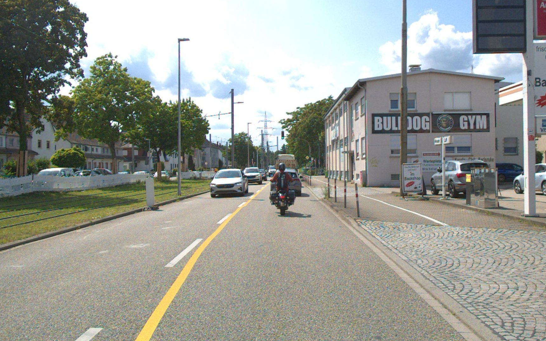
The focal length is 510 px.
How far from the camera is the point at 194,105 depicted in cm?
7880

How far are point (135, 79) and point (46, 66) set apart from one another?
1890cm

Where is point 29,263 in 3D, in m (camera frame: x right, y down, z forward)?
(-3.89, 1.42, 8.30)

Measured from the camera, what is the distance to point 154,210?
19.2 metres

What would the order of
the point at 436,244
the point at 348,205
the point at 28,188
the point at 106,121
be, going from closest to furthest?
the point at 436,244
the point at 348,205
the point at 28,188
the point at 106,121

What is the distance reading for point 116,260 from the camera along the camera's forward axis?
8394mm

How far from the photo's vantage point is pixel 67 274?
289 inches

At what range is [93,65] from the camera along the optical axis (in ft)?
150

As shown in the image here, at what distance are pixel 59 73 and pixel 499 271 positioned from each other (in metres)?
31.6

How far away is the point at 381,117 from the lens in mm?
37122

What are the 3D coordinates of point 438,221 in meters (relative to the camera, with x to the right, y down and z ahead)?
(4.24, 1.25, 12.93)

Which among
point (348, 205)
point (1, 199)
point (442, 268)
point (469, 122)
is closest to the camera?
point (442, 268)

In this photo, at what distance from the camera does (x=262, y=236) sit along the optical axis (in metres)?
11.1

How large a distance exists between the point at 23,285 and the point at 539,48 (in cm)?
1285

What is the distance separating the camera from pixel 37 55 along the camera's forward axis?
91.6 feet

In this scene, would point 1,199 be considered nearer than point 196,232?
No

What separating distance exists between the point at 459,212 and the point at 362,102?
2586 centimetres

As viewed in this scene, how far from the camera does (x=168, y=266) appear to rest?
7.61 meters

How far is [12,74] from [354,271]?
2593 cm

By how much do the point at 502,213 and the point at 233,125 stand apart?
1791 inches

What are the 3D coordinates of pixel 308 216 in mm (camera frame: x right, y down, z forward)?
(1109, 1367, 15726)

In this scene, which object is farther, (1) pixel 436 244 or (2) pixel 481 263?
(1) pixel 436 244

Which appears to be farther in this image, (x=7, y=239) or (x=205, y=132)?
(x=205, y=132)
